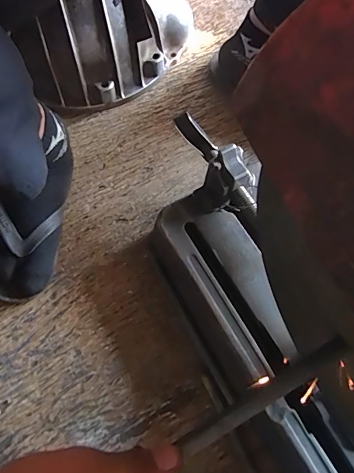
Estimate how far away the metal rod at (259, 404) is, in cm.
23.0
